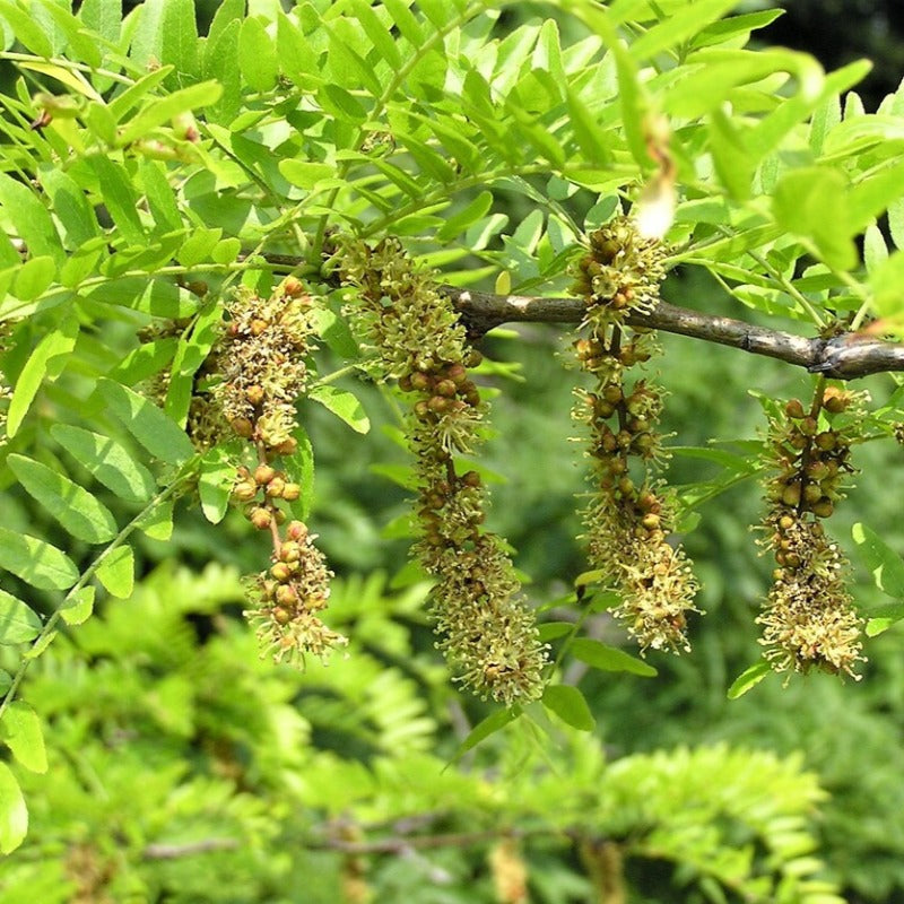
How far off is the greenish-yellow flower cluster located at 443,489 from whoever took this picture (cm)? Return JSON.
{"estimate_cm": 31.9}
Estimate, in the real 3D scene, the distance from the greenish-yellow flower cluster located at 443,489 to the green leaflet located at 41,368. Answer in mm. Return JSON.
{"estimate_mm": 68}
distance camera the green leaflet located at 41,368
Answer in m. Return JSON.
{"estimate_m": 0.308}
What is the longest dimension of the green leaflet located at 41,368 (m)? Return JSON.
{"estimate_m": 0.022}
